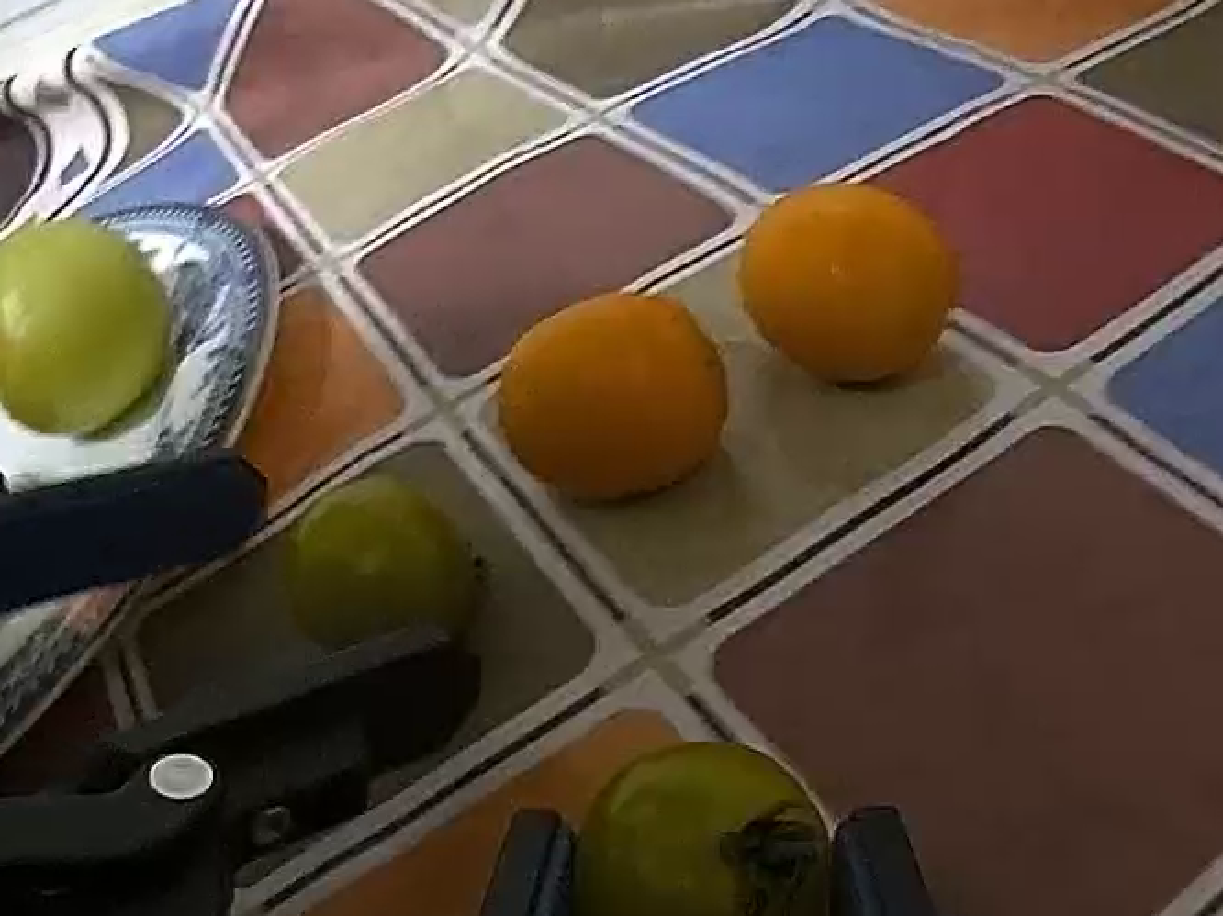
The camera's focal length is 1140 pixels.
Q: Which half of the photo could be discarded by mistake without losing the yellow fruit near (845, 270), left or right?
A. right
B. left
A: B
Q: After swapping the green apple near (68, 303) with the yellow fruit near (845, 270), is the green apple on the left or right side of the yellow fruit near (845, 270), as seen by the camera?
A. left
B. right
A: B
